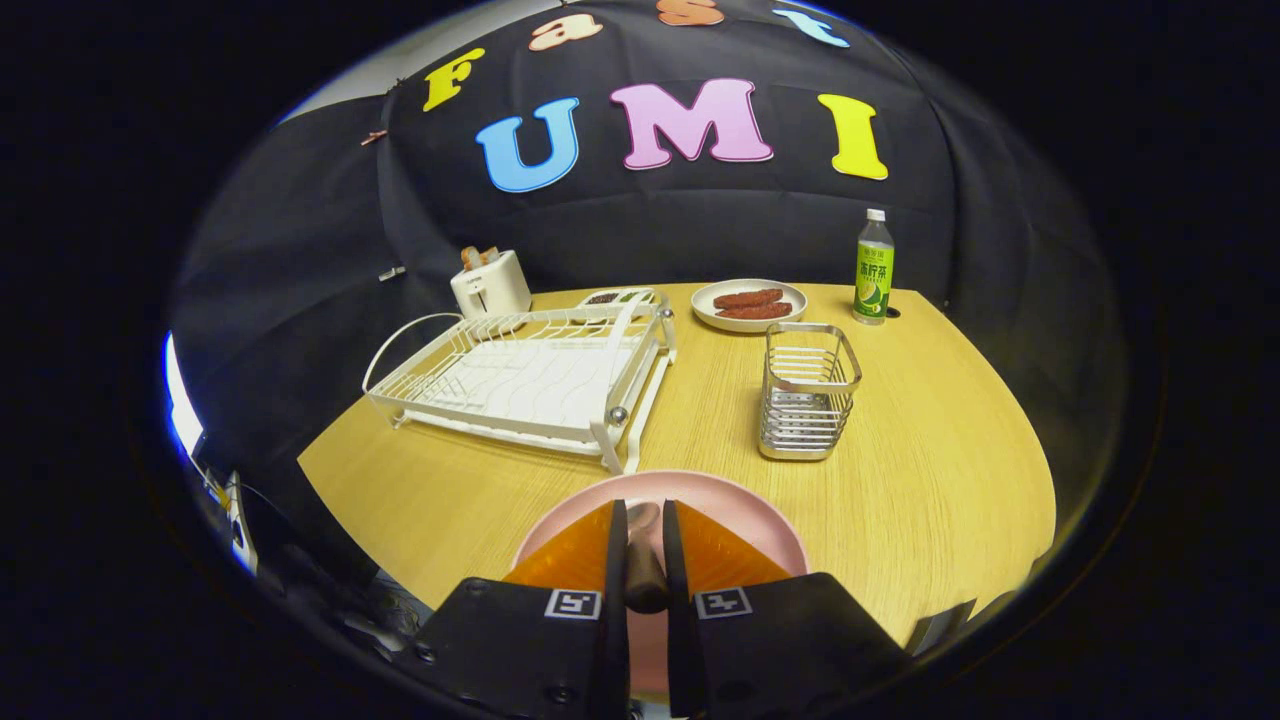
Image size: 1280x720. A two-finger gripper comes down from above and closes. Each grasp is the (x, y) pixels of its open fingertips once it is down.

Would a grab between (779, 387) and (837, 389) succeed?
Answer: No

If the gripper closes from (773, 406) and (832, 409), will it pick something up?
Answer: No

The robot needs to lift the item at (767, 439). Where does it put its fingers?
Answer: [[757, 384], [857, 392]]

